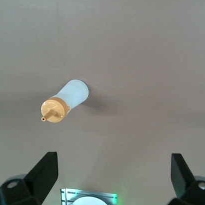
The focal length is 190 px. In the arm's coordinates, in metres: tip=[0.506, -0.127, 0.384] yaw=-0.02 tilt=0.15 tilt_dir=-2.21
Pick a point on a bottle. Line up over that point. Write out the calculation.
Bottle: pixel (66, 101)
Where the gripper would land: (136, 75)
Error right in the image ≈ -0.150 m
Error up in the image ≈ -0.037 m
Image right, in the arm's axes = (cos(yaw), sin(yaw)) = (cos(-0.02), sin(-0.02)) = (1.000, -0.020)
Image up, in the arm's axes = (-sin(yaw), cos(yaw)) = (0.020, 1.000)
Move = error right · image right + error up · image up = -0.150 · (1.000, -0.020) + (-0.037) · (0.020, 1.000) = (-0.151, -0.034) m
Goal = tip + move = (0.506, -0.127) + (-0.151, -0.034) = (0.355, -0.161) m
Distance to move = √((-0.151)² + (-0.034)²) = 0.155 m
Lined up before moving (within 0.02 m)? 0.155 ≥ 0.02, so no
